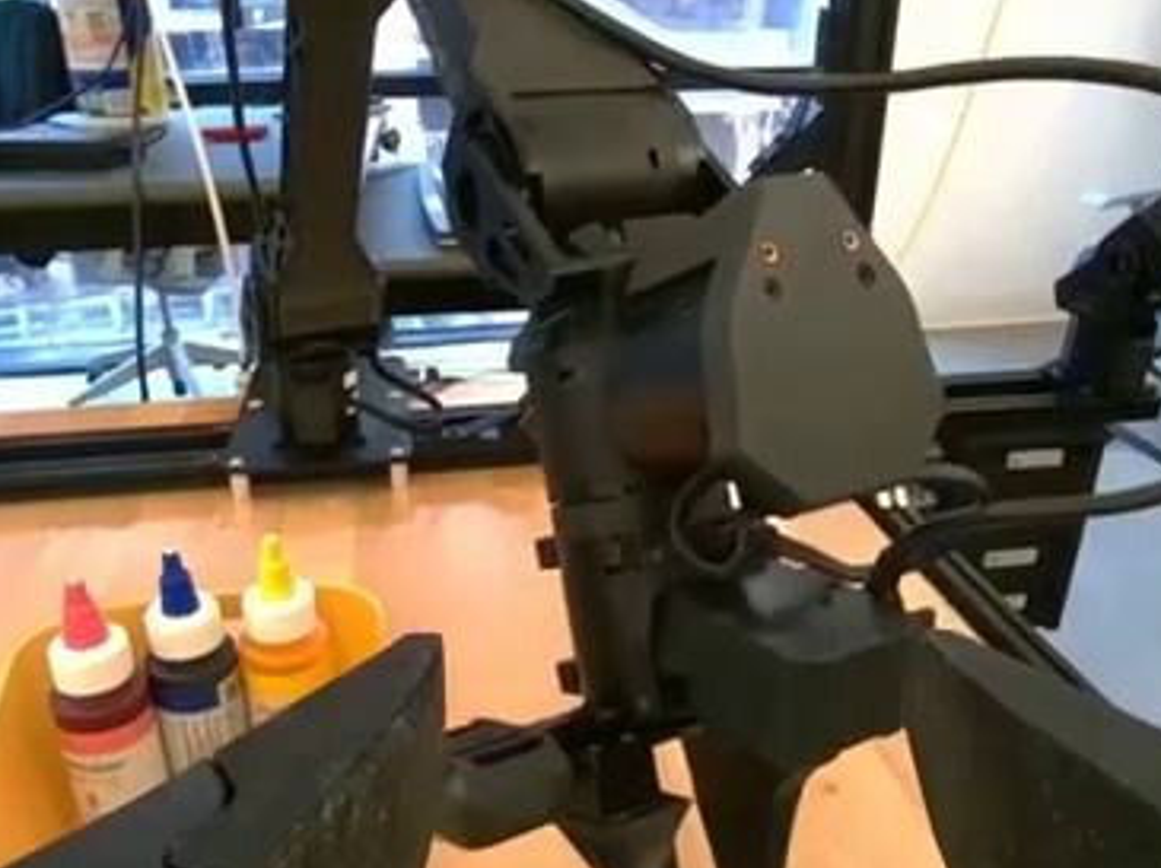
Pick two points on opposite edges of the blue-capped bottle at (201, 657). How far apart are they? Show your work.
Real size ≈ 3.2 cm
Opposite edges: (149, 666), (237, 651)
Size in the image = √((237 - 149)² + (666 - 651)²) = 89 px
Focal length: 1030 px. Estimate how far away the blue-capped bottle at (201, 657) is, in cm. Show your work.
Distance = focal length × real size / size in the image = 1030 × 3.2 / 89 = 37.0 cm
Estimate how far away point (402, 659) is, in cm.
9.8
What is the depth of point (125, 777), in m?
0.374
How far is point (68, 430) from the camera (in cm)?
75.6
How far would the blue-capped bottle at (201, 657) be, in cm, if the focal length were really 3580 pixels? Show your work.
Distance = focal length × real size / size in the image = 3580 × 3.2 / 89 = 128.7 cm
